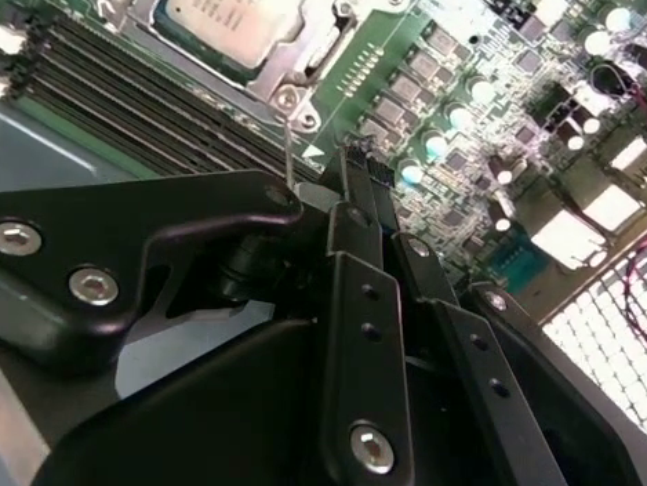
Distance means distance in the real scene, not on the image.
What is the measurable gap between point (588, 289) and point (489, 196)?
2.05 inches

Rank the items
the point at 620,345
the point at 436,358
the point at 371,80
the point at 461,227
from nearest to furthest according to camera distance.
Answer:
the point at 436,358 → the point at 620,345 → the point at 371,80 → the point at 461,227

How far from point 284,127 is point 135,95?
0.193ft

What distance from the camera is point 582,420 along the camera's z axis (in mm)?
97

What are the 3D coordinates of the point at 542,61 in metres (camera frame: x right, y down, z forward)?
(0.080, -0.066, 0.197)

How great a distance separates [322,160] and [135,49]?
83mm

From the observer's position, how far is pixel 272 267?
0.11m

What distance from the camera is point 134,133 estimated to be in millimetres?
216

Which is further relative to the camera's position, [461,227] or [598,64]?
[461,227]

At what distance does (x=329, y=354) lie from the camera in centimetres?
7.9

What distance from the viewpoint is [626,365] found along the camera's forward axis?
0.581 feet

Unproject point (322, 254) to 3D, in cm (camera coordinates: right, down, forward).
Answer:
(0.0, 0.2, 10.8)

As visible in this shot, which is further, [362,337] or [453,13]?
[453,13]

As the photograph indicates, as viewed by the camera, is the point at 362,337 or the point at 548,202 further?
the point at 548,202

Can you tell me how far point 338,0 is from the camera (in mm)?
183

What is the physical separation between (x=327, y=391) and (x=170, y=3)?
16.0cm

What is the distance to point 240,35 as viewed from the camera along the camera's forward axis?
0.618ft

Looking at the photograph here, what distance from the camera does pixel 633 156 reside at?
0.20 metres

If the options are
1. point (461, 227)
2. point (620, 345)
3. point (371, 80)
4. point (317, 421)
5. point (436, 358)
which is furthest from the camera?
point (461, 227)

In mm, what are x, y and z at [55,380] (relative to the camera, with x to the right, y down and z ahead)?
(-34, 18, 70)

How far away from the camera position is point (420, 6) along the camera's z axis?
188 millimetres

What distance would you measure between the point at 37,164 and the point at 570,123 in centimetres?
20.2

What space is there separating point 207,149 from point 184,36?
0.05 meters
